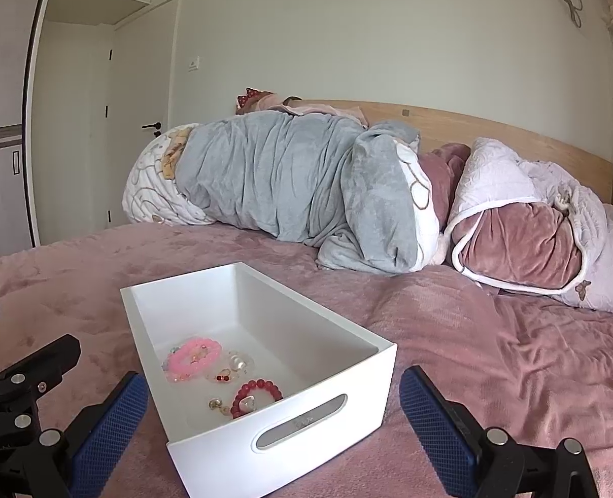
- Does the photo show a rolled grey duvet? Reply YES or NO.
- YES
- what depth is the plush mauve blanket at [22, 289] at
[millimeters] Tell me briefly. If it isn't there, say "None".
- Roughly 461 millimeters from the viewpoint.
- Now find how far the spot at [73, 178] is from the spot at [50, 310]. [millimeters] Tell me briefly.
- Around 2260 millimeters.
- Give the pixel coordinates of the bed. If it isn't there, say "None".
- [504, 400]
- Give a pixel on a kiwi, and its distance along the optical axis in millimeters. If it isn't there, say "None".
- None
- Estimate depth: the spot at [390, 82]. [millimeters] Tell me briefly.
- It's roughly 1254 millimeters from the lens.
